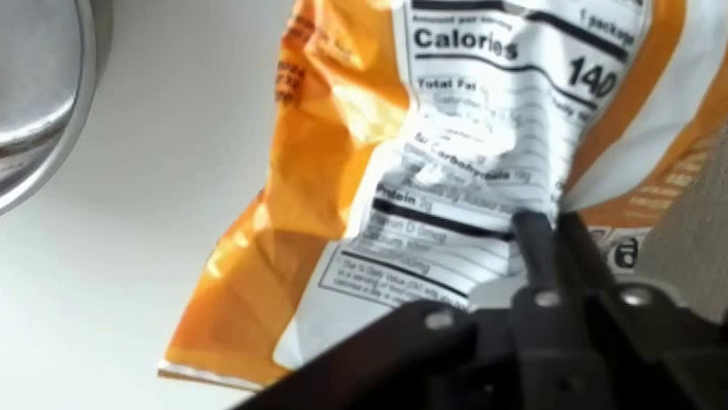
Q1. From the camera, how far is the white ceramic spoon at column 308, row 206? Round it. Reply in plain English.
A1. I can't answer that: there isn't a white ceramic spoon in the photo.

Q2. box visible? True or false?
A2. false

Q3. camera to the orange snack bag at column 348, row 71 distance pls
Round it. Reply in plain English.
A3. Looks like 16 centimeters.

